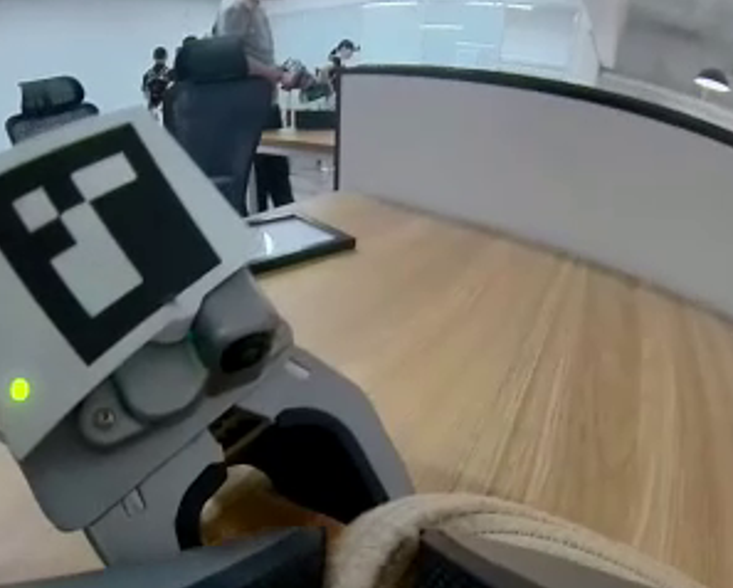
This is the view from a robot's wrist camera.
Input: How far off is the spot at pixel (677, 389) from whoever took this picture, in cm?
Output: Depth: 29.0 cm.
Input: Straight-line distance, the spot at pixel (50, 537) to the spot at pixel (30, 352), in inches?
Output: About 7.8 in, straight-line.
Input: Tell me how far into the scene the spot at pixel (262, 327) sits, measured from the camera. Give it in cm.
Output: I'd say 12.0 cm.
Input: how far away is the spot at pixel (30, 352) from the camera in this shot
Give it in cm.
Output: About 7.2 cm from the camera.
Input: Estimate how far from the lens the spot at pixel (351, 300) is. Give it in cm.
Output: Roughly 40.2 cm.
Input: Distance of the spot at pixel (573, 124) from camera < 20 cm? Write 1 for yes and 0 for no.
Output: 0
